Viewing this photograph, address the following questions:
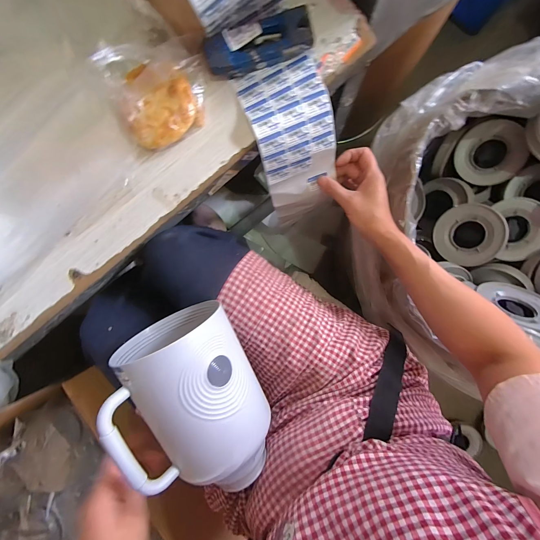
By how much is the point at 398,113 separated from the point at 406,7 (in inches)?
6.01

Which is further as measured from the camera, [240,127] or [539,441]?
[240,127]

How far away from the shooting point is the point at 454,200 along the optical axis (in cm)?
64.7

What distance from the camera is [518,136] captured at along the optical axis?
1.908 ft

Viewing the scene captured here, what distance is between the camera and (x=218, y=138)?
0.368 m

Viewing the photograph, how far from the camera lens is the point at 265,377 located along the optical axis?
0.419 metres

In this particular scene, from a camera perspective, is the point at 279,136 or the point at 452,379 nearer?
the point at 279,136

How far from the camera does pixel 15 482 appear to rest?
51.3cm

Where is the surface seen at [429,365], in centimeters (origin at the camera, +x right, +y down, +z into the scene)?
(31.4, 18.7, 54.5)

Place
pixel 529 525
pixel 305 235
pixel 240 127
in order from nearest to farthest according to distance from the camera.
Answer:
pixel 529 525 < pixel 240 127 < pixel 305 235

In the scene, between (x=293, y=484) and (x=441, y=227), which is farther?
(x=441, y=227)

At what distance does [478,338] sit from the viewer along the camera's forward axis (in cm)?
34.5

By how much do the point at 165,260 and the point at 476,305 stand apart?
0.420m

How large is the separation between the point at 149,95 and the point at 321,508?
0.488 m

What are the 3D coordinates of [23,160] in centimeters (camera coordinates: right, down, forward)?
(-34.0, -15.0, 38.2)

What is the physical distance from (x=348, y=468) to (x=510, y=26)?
5.169 ft

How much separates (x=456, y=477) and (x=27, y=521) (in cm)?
72.9

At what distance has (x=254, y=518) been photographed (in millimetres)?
341

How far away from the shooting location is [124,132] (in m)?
0.364

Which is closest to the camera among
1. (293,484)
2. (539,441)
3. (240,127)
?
(539,441)

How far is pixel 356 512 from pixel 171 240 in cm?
36.5

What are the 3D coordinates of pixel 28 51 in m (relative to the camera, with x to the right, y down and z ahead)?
(-0.317, -0.287, 0.364)

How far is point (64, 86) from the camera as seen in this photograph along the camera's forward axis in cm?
36.6
